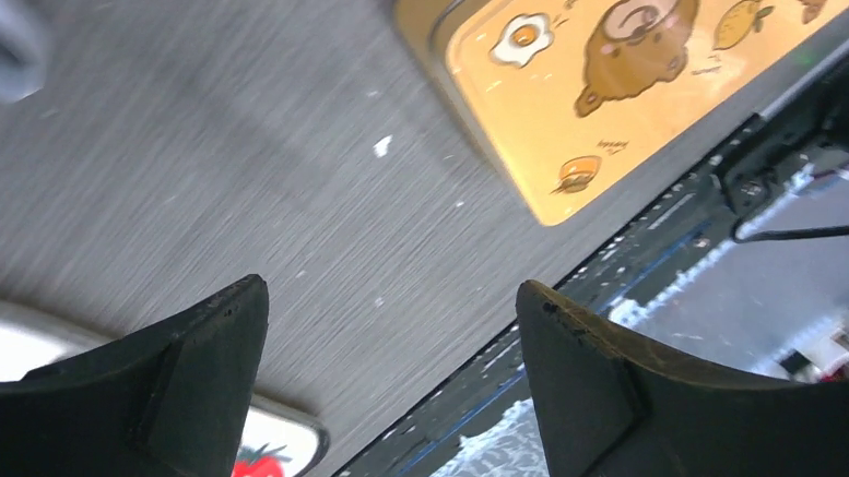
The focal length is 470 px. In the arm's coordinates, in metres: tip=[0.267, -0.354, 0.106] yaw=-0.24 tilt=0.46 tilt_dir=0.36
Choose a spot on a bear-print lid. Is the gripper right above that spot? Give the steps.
Bear-print lid: pixel (609, 49)
Where the gripper would land: (318, 159)
Offset right in the image ~ 0.102 m
Offset up in the image ~ 0.054 m
Image right, in the arm's axes = (cos(yaw), sin(yaw)) = (cos(-0.24), sin(-0.24)) = (0.971, -0.238)
Image up, in the arm's axes = (-sin(yaw), cos(yaw)) = (0.238, 0.971)
Move = offset right * image right + offset up * image up = 0.102 * (0.971, -0.238) + 0.054 * (0.238, 0.971) = (0.112, 0.028) m
Target = tip + move = (0.267, -0.354) + (0.112, 0.028) = (0.379, -0.326) m
Distance to move = sqrt(0.112**2 + 0.028**2) = 0.115 m
Lined up (within 0.02 m)? 0.115 >= 0.02, so no
